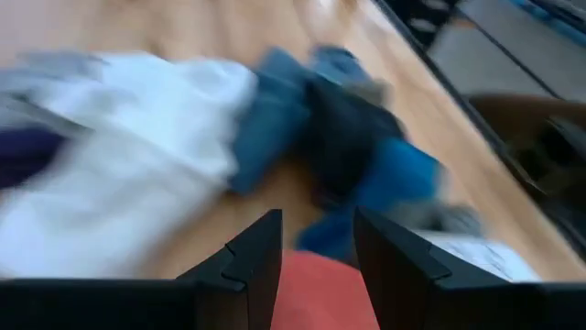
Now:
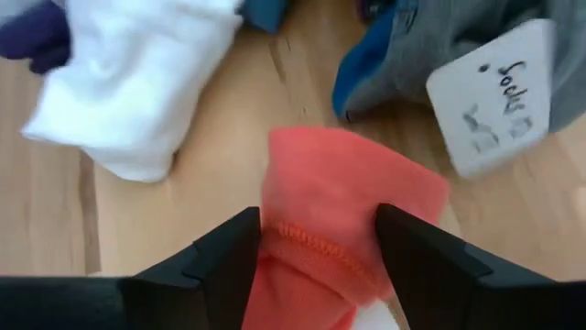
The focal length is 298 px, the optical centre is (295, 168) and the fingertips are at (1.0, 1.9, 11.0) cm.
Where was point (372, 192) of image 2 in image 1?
out of view
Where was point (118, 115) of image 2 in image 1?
[84, 252]
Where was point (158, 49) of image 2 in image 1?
[151, 195]
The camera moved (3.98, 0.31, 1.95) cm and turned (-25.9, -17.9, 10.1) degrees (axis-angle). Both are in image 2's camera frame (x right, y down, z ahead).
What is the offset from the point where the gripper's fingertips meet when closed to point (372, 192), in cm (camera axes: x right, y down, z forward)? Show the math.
Match in image 1: out of view, so can't triangulate
Depth ≈ 10.4 cm
Right of the camera = (x - centre x) · depth / focal length = (372 - 295) · 10.4 / 298 = 2.7 cm
Down from the camera = (y - centre y) · depth / focal length = (192 - 168) · 10.4 / 298 = 0.8 cm
From the fingertips = (right, down, depth) - fingertips = (2.7, 0.8, 10.4) - (1.0, 1.9, 11.0) = (1.7, -1.1, -0.6) cm
Between the fingers? maybe
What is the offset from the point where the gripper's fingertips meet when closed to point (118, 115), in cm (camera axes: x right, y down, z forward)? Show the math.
Match in image 1: (84, 252)
Lens distortion: small
Without the rotation = (84, 252) rotated by (25.9, 17.9, -10.1) degrees = (211, 135)
Disparity in x = 211 - 118 = 93 px
Pixels from centre = 211 - 295 = -84 px
Depth = (focal length · move right - pixels from centre · move ahead) / disparity = (298 · 3.98 - (-84) · 1.95) / 93 = (1186.04 - (-163.8)) / 93 = 1349.84 / 93 = 14.5 cm
Right of the camera = (x - centre x) · depth / focal length = (118 - 295) · 14.5 / 298 = -8.6 cm
Down from the camera = (y - centre y) · depth / focal length = (115 - 168) · 14.5 / 298 = -2.6 cm
From the fingertips = (right, down, depth) - fingertips = (-8.6, -2.6, 14.5) - (1.0, 1.9, 11.0) = (-9.6, -4.5, 3.5) cm
Between the fingers? no
